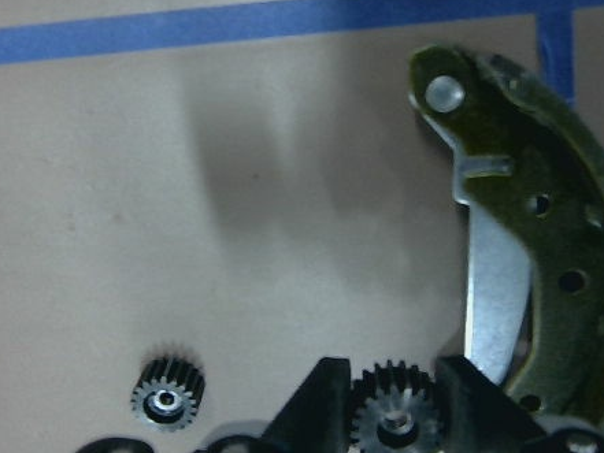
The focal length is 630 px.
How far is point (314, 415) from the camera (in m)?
0.12
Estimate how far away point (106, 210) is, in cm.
19.2
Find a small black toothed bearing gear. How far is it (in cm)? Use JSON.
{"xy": [166, 397], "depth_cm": 20.7}
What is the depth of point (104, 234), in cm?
19.5
